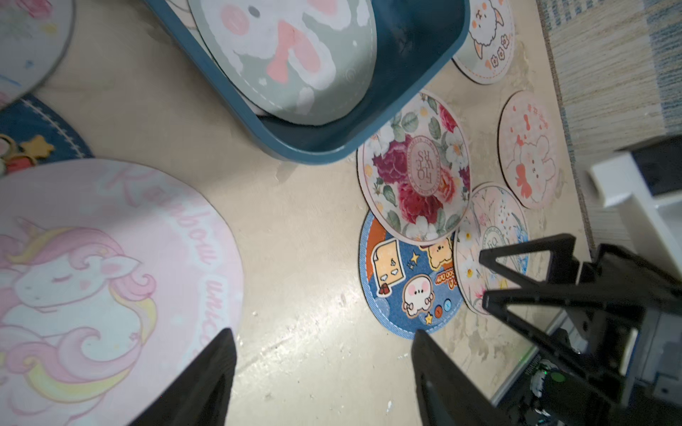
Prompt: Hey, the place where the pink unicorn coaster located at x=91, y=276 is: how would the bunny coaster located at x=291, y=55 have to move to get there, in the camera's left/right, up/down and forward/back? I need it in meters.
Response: 0.125 to the left, 0.166 down and 0.047 back

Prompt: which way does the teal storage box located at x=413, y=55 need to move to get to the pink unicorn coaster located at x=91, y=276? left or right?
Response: left

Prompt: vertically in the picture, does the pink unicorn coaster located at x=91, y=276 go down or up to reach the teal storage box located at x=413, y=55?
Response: up

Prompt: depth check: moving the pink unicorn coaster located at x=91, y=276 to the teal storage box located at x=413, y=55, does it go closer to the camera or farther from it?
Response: farther

